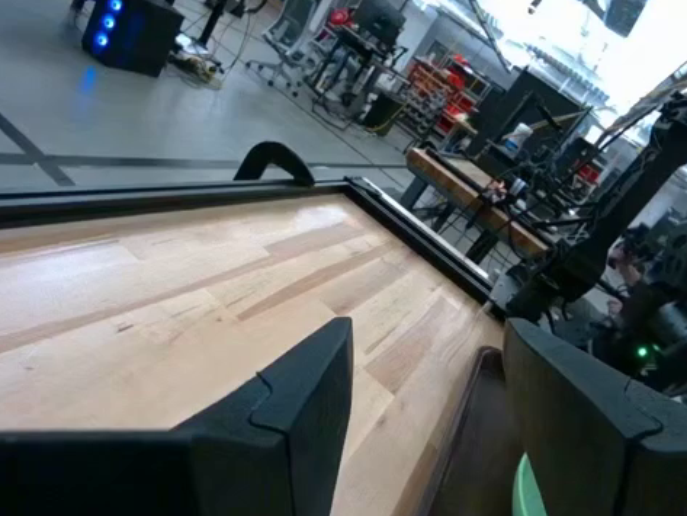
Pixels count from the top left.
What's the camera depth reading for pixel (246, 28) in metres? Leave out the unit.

5.22

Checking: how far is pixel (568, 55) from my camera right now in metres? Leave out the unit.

4.51

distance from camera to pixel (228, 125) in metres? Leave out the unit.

3.64

